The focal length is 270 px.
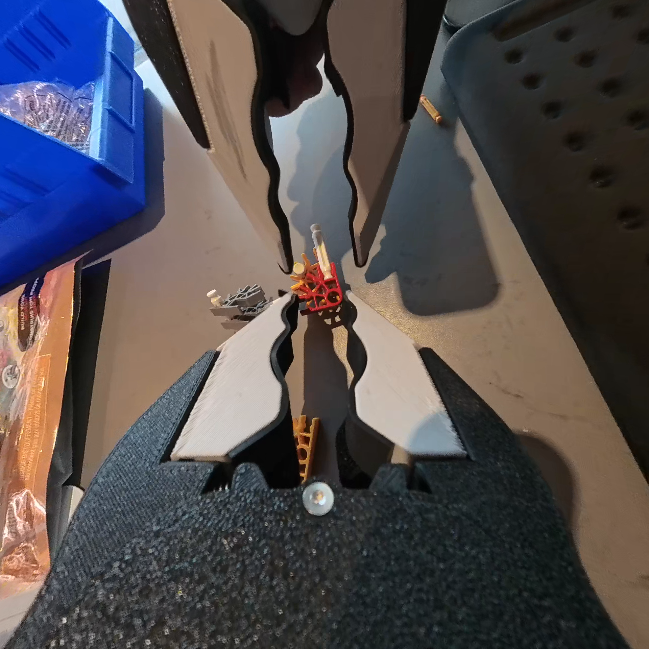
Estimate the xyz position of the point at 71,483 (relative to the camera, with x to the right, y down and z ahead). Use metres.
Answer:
(-0.183, 0.115, 0.197)

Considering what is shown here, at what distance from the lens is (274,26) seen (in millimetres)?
108

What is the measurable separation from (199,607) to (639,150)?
0.20m

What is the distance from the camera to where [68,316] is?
0.695ft

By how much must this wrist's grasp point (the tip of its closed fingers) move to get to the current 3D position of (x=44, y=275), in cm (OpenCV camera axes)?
(-24.7, -2.7, 8.8)

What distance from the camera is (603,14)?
137 millimetres

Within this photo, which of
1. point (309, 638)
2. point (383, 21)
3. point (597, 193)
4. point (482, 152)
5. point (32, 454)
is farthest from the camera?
point (32, 454)

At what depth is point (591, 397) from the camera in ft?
0.38

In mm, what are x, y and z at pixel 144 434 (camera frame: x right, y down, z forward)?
(-44, 27, 67)

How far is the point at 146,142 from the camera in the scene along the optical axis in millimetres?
280

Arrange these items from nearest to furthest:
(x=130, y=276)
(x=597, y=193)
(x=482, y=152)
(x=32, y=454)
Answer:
(x=597, y=193), (x=482, y=152), (x=32, y=454), (x=130, y=276)

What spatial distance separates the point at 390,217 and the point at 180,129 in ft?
0.79

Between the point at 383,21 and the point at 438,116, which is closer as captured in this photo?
the point at 383,21

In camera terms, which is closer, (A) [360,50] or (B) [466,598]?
(B) [466,598]

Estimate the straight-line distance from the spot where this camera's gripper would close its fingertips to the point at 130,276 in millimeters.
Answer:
189

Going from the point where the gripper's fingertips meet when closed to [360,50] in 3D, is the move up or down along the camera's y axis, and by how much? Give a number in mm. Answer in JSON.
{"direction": "up", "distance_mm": 73}

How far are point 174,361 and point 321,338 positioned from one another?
0.11 meters

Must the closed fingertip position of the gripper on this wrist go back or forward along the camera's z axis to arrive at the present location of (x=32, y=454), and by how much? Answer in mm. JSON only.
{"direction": "forward", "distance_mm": 37}

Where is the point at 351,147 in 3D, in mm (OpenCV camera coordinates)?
(10, -68, 105)

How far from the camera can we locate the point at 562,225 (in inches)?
4.71

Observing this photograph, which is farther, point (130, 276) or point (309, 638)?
point (130, 276)

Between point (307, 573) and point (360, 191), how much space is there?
4.73 inches

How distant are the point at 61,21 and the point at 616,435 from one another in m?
0.52

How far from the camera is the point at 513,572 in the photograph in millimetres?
43

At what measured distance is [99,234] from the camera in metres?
0.27

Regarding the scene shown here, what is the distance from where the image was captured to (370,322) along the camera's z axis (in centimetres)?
10.8

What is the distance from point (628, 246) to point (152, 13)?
187mm
